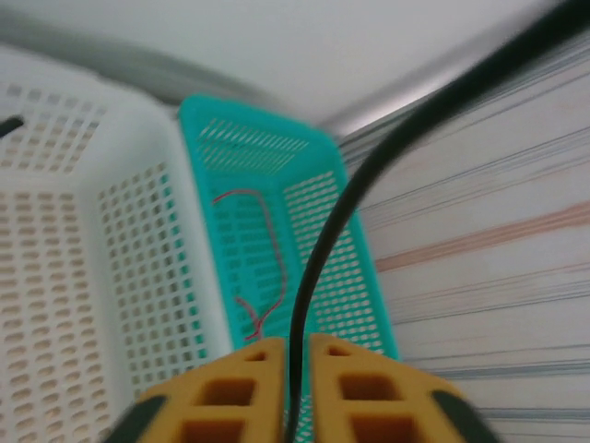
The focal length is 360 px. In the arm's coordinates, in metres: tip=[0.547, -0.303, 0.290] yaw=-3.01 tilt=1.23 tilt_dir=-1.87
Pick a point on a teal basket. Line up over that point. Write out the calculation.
Teal basket: at (249, 148)
Spot straight below the gripper: left of the image
Offset right in the image: about 0.131 m
Offset up in the image: about 0.278 m
Image right, in the arm's axes = (cos(yaw), sin(yaw)) = (cos(-3.01), sin(-3.01)) = (-0.991, -0.131)
Image up, in the arm's axes = (-sin(yaw), cos(yaw)) = (0.131, -0.991)
Move = offset right * image right + offset up * image up = 0.131 * (-0.991, -0.131) + 0.278 * (0.131, -0.991) = (-0.093, -0.293) m
New position = tip + move = (0.547, -0.303) + (-0.093, -0.293) = (0.454, -0.596) m
Length of the move = sqrt((-0.093)^2 + (-0.293)^2) = 0.307 m
Lined up to begin with (within 0.02 m)? 0.307 >= 0.02, so no
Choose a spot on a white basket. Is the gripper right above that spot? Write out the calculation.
White basket: at (109, 288)
Spot straight below the gripper: left of the image
Offset right in the image: about 0.041 m
Offset up in the image: about 0.089 m
Image right, in the arm's axes = (cos(yaw), sin(yaw)) = (cos(-3.01), sin(-3.01)) = (-0.991, -0.131)
Image up, in the arm's axes = (-sin(yaw), cos(yaw)) = (0.131, -0.991)
Move = offset right * image right + offset up * image up = 0.041 * (-0.991, -0.131) + 0.089 * (0.131, -0.991) = (-0.029, -0.094) m
New position = tip + move = (0.547, -0.303) + (-0.029, -0.094) = (0.518, -0.397) m
Length of the move = sqrt((-0.029)^2 + (-0.094)^2) = 0.098 m
Lined up (within 0.02 m)? 0.098 >= 0.02, so no
